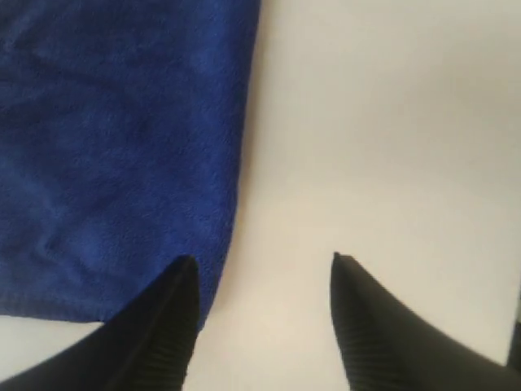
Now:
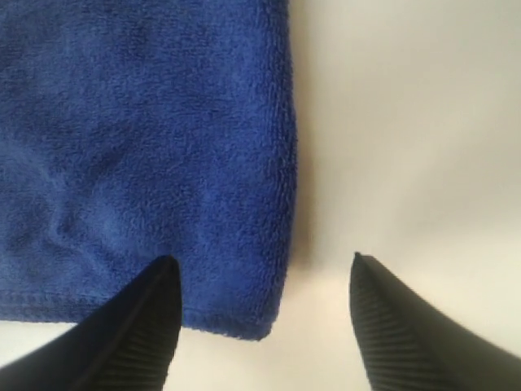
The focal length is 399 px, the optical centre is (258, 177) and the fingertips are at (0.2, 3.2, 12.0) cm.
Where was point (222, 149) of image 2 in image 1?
[185, 208]
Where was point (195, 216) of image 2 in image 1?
[158, 251]
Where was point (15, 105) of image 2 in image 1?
[36, 152]
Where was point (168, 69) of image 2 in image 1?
[157, 152]
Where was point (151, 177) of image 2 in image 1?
[130, 219]
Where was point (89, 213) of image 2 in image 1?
[75, 238]
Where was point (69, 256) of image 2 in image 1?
[50, 267]
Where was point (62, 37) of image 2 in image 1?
[84, 113]
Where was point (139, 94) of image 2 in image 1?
[134, 162]
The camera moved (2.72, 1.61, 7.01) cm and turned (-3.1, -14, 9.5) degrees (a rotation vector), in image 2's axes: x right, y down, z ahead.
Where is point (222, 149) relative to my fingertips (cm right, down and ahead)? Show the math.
Same point in image 1: (185, 208)
Lens distortion: small
Corrected for the turn = (185, 208) rotated by (3.1, 14, -9.5) degrees = (287, 189)
Shift in x = 287 - 222 = 65 px
Pixels from centre = 287 - 258 = 29 px
Depth = (focal length · move right - pixels from centre · move ahead) / shift = (399 · 2.72 - 29 · 7.01) / 65 = (1085.28 - 203.29) / 65 = 881.99 / 65 = 13.6 cm
Right of the camera = (x - centre x) · depth / focal length = (222 - 258) · 13.6 / 399 = -1.2 cm
Down from the camera = (y - centre y) · depth / focal length = (149 - 177) · 13.6 / 399 = -1.0 cm
Offset = (right, down, depth) - fingertips = (-1.2, -1.0, 13.6) - (0.2, 3.2, 12.0) = (-1.4, -4.2, 1.6) cm
Would closing now pinch that exact spot? no
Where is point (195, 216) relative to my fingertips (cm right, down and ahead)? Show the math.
Same point in image 1: (158, 251)
Lens distortion: small
Corrected for the turn = (158, 251) rotated by (3.1, 14, -9.5) degrees = (269, 234)
Shift in x = 269 - 195 = 74 px
Pixels from centre = 269 - 258 = 11 px
Depth = (focal length · move right - pixels from centre · move ahead) / shift = (399 · 2.72 - 11 · 7.01) / 74 = (1085.28 - 77.11) / 74 = 1008.17 / 74 = 13.6 cm
Right of the camera = (x - centre x) · depth / focal length = (195 - 258) · 13.6 / 399 = -2.1 cm
Down from the camera = (y - centre y) · depth / focal length = (216 - 177) · 13.6 / 399 = 1.3 cm
Offset = (right, down, depth) - fingertips = (-2.1, 1.3, 13.6) - (0.2, 3.2, 12.0) = (-2.3, -1.9, 1.6) cm
Would closing now pinch that exact spot? no
